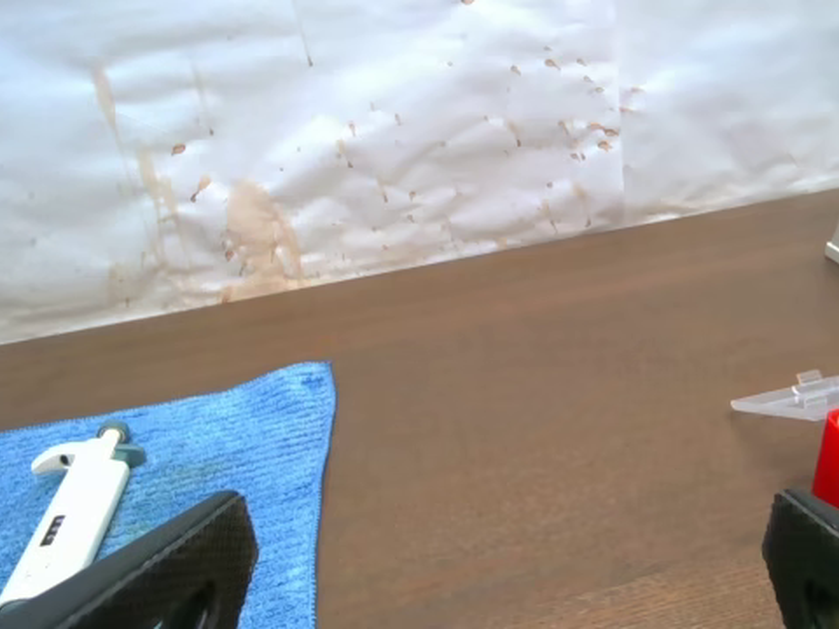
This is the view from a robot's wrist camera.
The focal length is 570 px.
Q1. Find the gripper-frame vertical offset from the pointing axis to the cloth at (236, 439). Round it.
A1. Go 17 cm down.

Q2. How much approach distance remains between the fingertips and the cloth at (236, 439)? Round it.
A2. Still 23 cm.

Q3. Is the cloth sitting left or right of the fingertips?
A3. Left!

